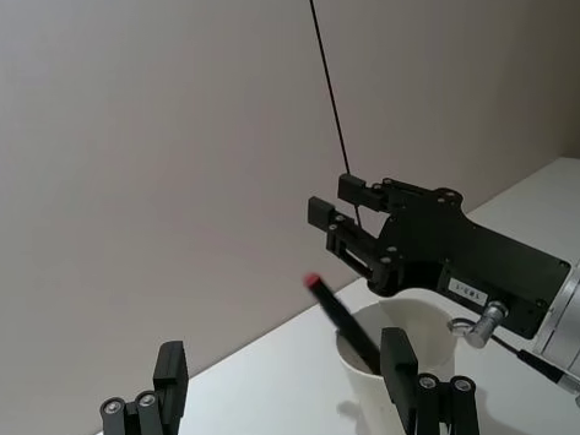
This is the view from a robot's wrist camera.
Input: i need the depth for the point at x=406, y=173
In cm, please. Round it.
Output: 65
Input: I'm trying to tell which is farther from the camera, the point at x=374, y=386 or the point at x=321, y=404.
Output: point at x=321, y=404
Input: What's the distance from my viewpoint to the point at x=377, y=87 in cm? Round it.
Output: 59
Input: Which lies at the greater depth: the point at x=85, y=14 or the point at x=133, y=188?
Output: point at x=133, y=188
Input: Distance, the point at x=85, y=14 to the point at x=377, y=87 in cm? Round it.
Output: 34
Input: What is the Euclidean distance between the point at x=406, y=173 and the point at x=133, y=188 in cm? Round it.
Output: 37
